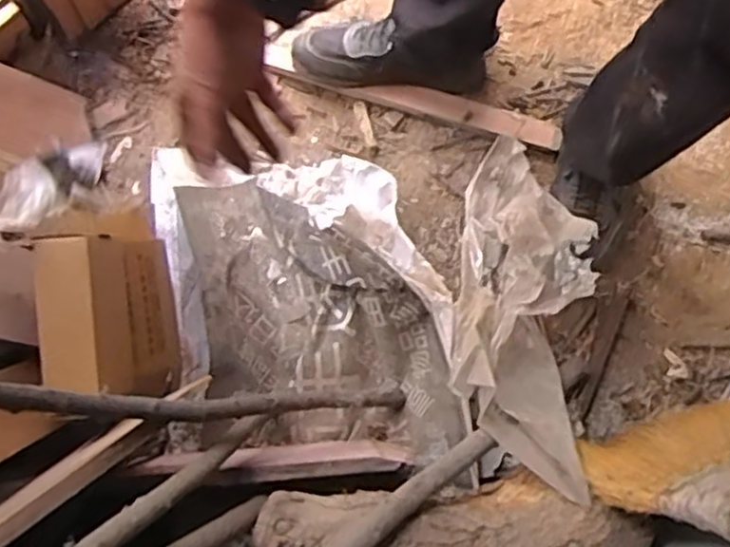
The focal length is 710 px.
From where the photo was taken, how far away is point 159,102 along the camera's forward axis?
1043 millimetres

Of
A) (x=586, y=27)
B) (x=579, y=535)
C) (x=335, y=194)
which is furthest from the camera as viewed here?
(x=586, y=27)

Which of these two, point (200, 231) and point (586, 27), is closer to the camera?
point (200, 231)

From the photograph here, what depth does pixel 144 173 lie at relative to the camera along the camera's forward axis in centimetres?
100.1

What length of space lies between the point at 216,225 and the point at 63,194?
11.61 inches

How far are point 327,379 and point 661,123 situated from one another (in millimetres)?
474

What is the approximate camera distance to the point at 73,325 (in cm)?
62.9

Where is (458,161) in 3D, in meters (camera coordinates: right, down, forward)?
(0.136, -0.163, 1.045)

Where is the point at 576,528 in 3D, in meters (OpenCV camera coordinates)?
(0.214, 0.259, 0.733)

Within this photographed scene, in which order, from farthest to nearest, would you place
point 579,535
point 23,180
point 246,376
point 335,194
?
point 335,194
point 246,376
point 579,535
point 23,180

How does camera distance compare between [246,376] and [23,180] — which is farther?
[246,376]

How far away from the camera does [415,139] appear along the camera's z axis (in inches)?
41.48

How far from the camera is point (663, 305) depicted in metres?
0.991

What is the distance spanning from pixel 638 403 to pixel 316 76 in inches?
24.26

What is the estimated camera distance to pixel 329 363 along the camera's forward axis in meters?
0.897

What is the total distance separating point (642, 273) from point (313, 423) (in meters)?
0.498

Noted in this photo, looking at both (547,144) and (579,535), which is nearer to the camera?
(579,535)

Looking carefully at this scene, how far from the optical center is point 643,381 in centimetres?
94.8

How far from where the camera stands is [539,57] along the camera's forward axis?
3.631ft

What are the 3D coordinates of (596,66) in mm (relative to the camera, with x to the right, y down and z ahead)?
(354, -317, 1111)

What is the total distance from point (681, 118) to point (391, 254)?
0.377m

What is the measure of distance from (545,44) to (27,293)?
2.755 ft

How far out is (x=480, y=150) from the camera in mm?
1051
